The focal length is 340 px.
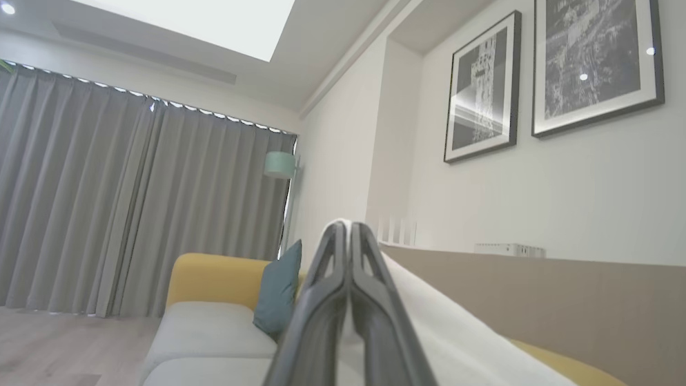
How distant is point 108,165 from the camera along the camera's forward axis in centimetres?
308.8

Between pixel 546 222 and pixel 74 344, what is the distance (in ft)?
9.14

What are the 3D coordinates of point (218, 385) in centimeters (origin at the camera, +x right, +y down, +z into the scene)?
(-39.1, 60.6, 103.2)

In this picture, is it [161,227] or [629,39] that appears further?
[161,227]

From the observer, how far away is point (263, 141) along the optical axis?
3.71 meters

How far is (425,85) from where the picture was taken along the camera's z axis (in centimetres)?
209.7

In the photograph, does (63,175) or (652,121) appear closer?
(652,121)

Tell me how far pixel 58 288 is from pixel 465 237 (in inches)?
130.06

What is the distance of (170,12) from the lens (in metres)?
2.59

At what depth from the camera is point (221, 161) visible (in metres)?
3.50

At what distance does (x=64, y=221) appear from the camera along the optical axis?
2.90 meters

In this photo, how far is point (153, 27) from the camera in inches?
108.68

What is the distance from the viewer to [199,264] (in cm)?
253.0

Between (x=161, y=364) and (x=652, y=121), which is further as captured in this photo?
(x=161, y=364)

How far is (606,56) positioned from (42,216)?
3910 mm

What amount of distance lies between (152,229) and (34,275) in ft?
3.22

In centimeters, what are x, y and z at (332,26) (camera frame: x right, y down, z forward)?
(-7.3, -118.0, 242.7)

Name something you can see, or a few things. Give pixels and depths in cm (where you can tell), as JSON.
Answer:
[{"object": "garment", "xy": [456, 362]}, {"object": "teal cushion", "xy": [279, 290], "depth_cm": 170.8}]
